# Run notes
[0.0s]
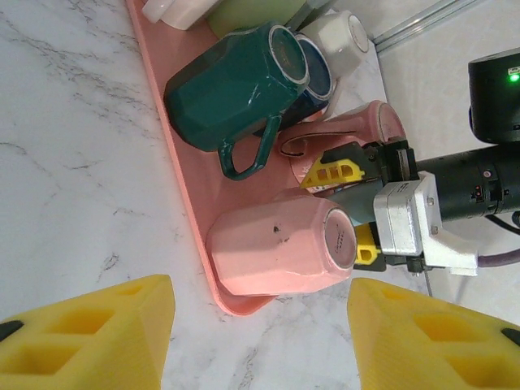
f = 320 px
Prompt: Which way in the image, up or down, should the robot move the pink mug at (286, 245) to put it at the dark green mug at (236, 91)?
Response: Up

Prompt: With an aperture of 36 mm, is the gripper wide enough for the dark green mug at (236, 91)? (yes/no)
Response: No

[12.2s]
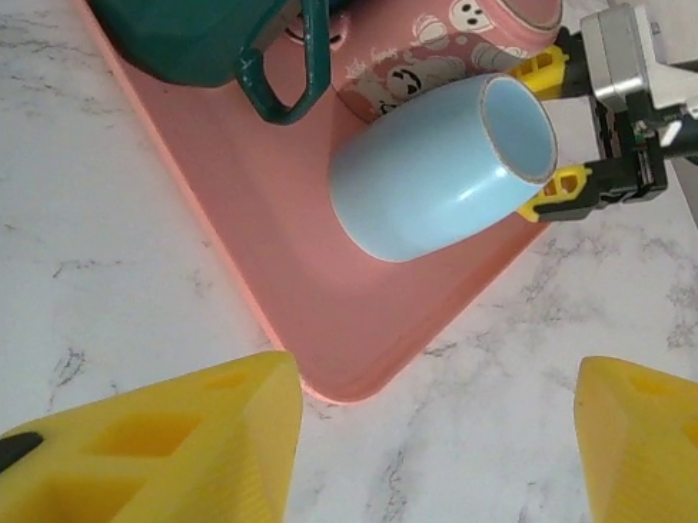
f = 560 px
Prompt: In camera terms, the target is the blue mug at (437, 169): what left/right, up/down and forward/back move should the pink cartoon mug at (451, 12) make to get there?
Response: Left by 7 mm, down by 74 mm, forward by 2 mm

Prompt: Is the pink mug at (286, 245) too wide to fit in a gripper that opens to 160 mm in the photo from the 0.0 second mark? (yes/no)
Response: No

